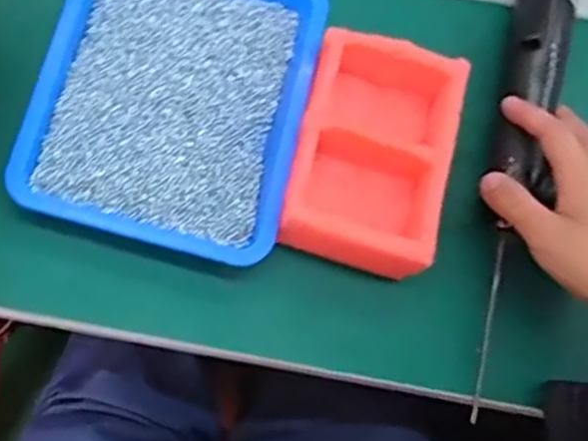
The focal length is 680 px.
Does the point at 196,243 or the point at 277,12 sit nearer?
the point at 196,243

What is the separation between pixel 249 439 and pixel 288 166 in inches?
9.50

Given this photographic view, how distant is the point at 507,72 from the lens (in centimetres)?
53.0

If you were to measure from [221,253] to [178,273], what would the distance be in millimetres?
37

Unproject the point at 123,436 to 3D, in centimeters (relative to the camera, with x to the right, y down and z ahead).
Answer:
(-12.4, 15.8, 47.9)

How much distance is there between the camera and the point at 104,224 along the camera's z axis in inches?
16.65

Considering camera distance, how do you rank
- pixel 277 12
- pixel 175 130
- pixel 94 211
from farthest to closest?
pixel 277 12
pixel 175 130
pixel 94 211

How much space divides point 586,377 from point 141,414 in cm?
29.0

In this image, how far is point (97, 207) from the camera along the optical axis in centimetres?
42.4

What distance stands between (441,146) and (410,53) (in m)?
0.07

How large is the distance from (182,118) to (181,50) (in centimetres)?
5.4

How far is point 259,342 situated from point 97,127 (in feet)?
0.59

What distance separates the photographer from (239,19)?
0.51 meters

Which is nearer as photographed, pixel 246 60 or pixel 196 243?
pixel 196 243

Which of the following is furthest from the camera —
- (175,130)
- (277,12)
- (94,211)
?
(277,12)

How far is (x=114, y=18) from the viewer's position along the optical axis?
483 millimetres

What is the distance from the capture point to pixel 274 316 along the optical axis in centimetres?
46.7

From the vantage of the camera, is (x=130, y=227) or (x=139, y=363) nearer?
(x=130, y=227)

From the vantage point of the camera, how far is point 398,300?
474mm

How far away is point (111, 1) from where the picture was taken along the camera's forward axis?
48.6cm

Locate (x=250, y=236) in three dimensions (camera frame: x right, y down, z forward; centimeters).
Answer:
(-3.0, 1.0, 44.3)

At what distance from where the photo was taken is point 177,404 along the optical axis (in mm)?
531

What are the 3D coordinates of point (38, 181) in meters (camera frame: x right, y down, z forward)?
(-0.164, -0.027, 0.419)
